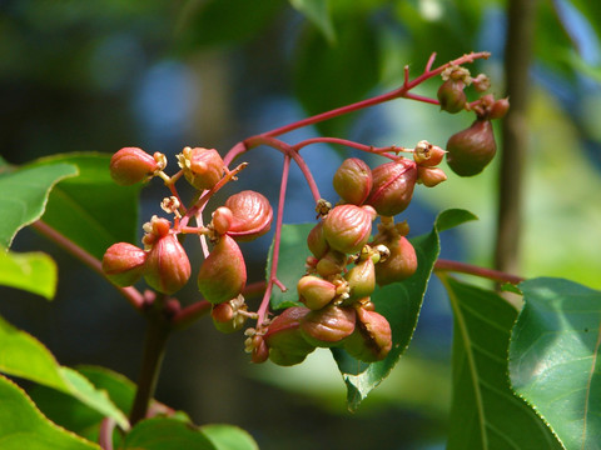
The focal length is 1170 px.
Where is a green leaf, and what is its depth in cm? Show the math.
Location: (397, 313)
Opposite edges: (349, 408), (455, 210)
Span in the image = √((455 − 349)² + (408 − 210)²) = 225 px
Real span ≈ 4.3 cm
Distance = focal length × real span / span in the image = 1170 × 4.3 / 225 = 22.4 cm
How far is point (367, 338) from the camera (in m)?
0.20
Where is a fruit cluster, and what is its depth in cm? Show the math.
Location: (328, 241)
Opposite edges: (114, 283), (493, 155)
Span in the image = √((493 − 114)² + (283 − 155)²) = 400 px
Real span ≈ 7.0 cm
Distance = focal length × real span / span in the image = 1170 × 7.0 / 400 = 20.5 cm
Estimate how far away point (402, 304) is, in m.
0.23
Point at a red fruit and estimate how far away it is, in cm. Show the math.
Location: (223, 273)
Opposite edges: (214, 303), (231, 238)
Span in the image = √((231 − 214)² + (303 − 238)²) = 67 px
Real span ≈ 1.2 cm
Distance = focal length × real span / span in the image = 1170 × 1.2 / 67 = 21.0 cm
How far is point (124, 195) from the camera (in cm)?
29.4
